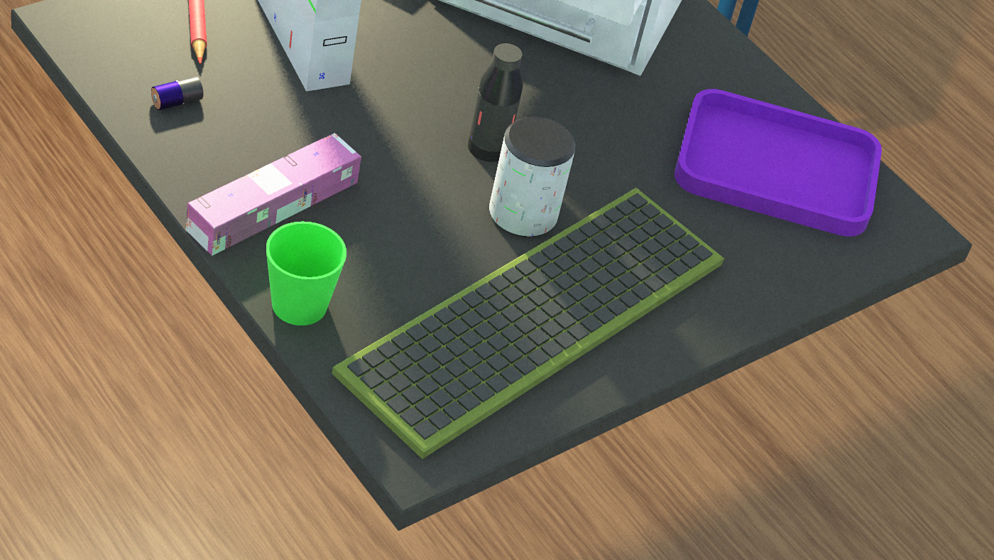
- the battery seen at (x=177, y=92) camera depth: 2.09 m
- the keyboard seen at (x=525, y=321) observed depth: 1.95 m
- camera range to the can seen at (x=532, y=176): 1.99 m
